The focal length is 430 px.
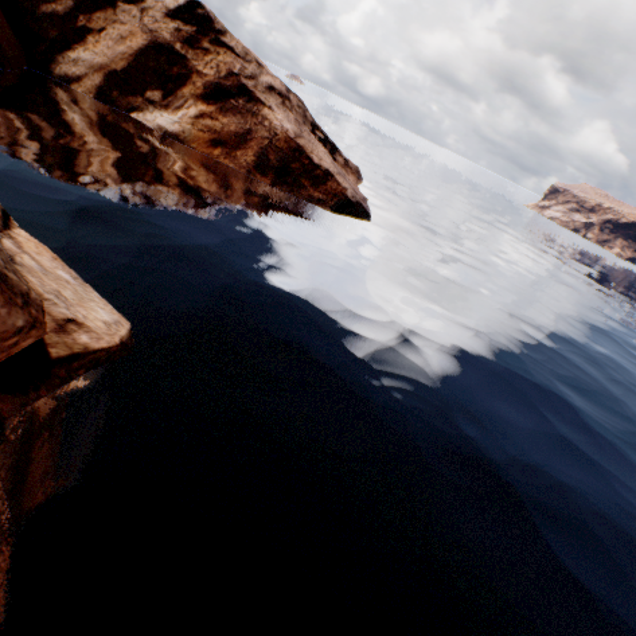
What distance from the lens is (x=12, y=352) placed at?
229 inches

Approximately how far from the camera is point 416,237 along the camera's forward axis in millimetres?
40117

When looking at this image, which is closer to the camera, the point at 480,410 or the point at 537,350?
the point at 480,410

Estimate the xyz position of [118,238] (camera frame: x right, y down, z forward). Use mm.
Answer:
(-8109, -3259, 17212)

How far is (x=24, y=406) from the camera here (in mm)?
7109

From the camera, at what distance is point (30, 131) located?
880 inches

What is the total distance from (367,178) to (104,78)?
3430 cm

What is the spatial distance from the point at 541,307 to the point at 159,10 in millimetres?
39984

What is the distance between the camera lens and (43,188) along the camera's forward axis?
58.4ft

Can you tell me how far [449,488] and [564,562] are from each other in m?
3.70

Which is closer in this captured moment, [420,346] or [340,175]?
[420,346]

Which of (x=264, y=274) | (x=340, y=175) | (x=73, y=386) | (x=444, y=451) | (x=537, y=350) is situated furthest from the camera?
(x=340, y=175)

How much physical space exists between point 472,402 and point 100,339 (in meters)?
15.1

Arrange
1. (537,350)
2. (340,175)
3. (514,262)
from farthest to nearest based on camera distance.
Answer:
(514,262) → (340,175) → (537,350)

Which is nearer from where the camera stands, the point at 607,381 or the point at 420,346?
the point at 420,346

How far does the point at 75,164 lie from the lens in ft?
69.9

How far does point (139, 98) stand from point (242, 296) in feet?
83.9

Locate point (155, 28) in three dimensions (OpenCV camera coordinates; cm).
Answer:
(-1274, -2271, 3246)

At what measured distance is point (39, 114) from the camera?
25.0 m

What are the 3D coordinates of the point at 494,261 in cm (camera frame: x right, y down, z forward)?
(1872, -609, 4601)

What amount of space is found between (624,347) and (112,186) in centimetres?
4204

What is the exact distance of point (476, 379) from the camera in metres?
20.6

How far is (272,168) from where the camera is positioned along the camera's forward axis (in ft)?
110
